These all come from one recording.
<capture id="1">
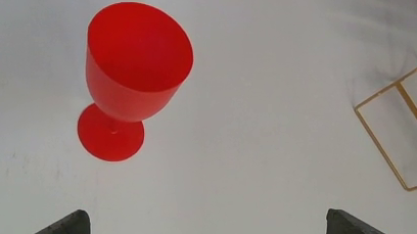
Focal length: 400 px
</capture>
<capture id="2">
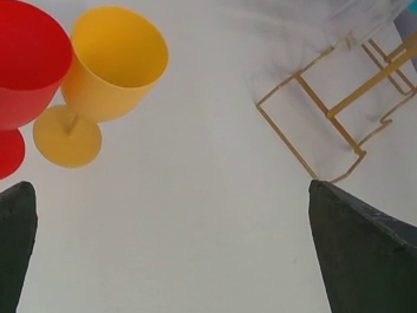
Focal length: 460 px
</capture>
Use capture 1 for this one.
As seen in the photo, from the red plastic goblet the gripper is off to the right.
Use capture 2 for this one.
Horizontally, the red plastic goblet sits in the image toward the left.
